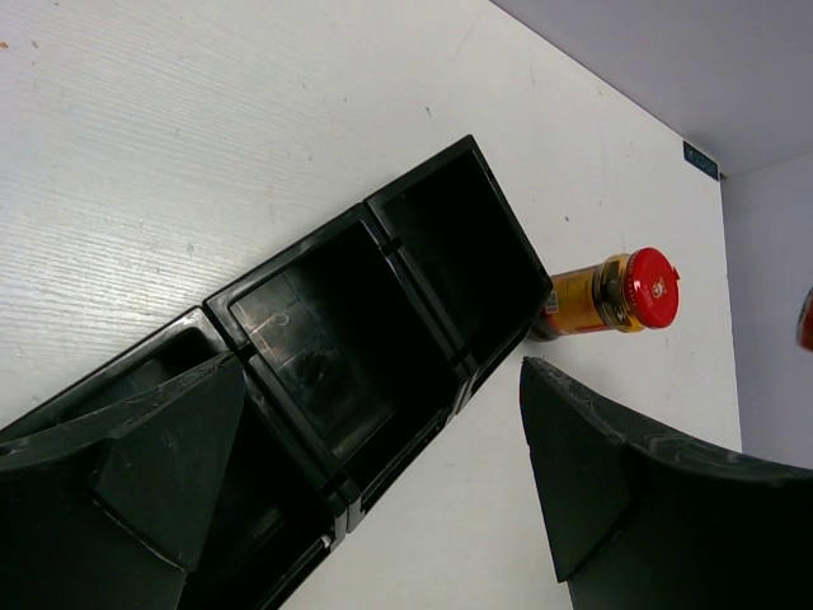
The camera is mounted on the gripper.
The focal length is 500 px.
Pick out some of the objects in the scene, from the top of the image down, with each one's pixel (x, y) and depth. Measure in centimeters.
black plastic bin: [454, 230], 43.6 cm
glass jar with red lid: [637, 291], 38.1 cm
black plastic bin: [330, 327], 37.7 cm
black plastic bin: [276, 515], 32.9 cm

